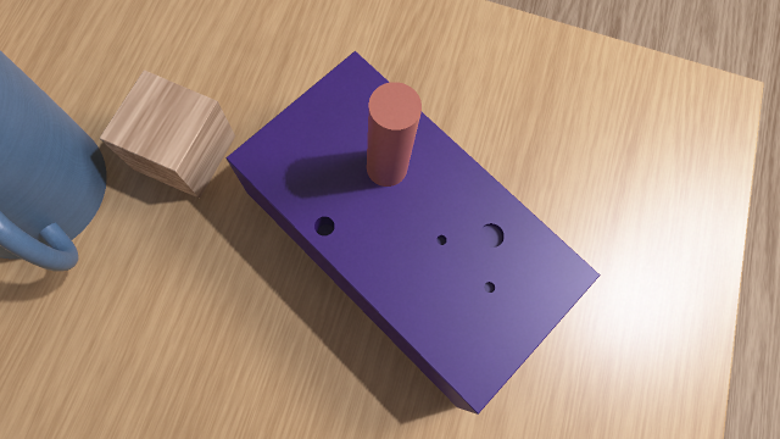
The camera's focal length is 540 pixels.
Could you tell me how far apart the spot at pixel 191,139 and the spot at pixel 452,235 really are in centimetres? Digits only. 14.5
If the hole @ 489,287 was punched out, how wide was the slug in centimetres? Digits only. 0.5
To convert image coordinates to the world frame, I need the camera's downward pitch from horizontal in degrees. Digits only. 74
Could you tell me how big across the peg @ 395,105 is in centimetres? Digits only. 2.1
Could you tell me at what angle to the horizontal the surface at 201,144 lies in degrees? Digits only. 90
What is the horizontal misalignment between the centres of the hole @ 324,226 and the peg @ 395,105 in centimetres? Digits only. 4.4
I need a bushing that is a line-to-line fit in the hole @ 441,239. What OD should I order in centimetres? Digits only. 0.5
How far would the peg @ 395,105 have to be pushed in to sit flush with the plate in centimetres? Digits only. 6.5
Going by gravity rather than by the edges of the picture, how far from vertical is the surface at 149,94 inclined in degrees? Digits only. 90
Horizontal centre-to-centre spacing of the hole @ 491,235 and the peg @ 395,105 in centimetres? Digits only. 6.3
